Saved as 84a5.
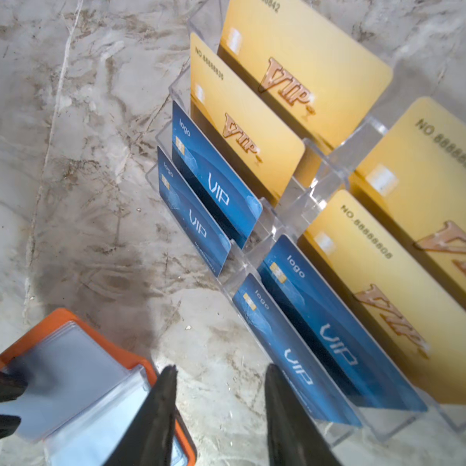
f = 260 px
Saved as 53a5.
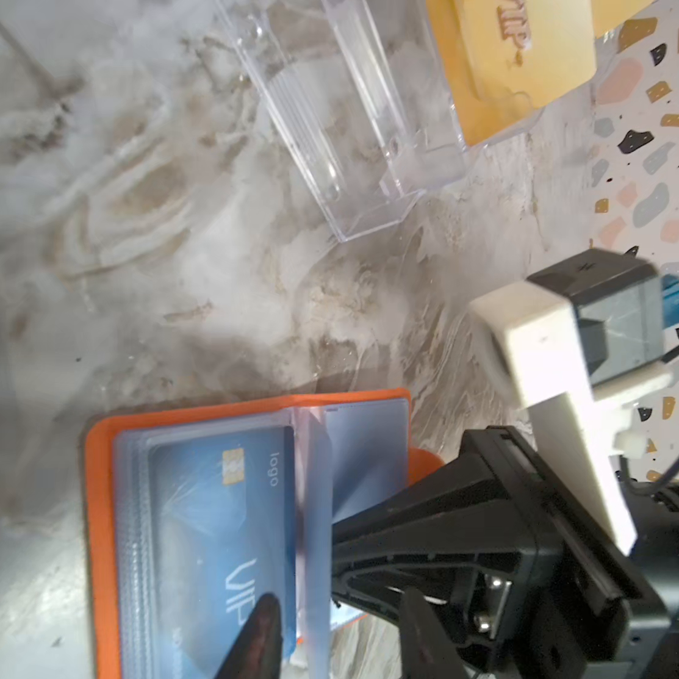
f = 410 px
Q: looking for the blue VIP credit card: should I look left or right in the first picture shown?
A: Right.
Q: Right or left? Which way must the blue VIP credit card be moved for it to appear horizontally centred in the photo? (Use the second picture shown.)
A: Right.
